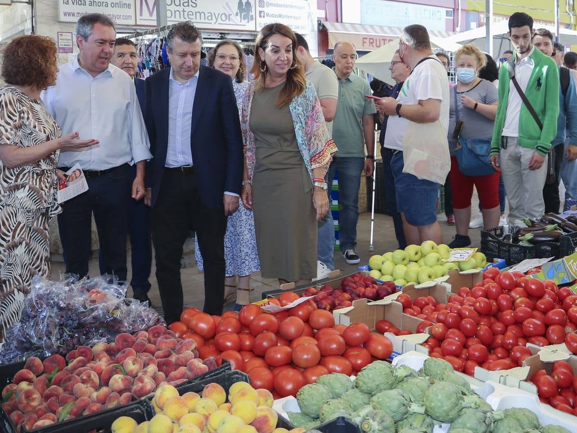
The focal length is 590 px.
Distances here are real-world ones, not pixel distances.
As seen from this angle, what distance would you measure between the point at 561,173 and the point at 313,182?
4097 mm

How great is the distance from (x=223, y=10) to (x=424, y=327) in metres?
9.06

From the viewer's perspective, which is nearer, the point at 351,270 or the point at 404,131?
the point at 404,131

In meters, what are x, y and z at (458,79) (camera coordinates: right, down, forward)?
(1.47, -1.18, 5.11)

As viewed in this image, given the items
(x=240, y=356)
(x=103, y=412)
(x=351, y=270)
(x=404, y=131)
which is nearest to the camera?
(x=103, y=412)

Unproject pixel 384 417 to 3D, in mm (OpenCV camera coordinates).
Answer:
(241, 506, 1497)

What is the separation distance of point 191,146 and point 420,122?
1.47 m

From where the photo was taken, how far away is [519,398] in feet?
5.76

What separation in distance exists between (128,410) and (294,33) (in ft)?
7.10

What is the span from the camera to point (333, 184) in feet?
17.8

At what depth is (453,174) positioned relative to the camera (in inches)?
193

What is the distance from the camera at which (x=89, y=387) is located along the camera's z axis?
5.54ft

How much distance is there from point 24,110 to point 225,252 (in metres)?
1.60

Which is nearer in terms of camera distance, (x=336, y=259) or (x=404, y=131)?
(x=404, y=131)

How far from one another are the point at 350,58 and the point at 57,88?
256cm

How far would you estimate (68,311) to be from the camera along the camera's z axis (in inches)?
80.2

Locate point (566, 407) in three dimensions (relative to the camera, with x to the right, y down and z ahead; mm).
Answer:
(849, 585, 1813)

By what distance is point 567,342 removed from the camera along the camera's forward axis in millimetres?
2235

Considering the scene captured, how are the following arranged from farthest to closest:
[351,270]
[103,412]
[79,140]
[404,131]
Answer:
1. [351,270]
2. [404,131]
3. [79,140]
4. [103,412]

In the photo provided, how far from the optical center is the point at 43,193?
9.64 ft

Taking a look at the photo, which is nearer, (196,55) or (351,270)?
(196,55)

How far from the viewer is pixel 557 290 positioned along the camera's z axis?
8.69ft

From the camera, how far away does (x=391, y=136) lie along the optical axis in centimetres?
430
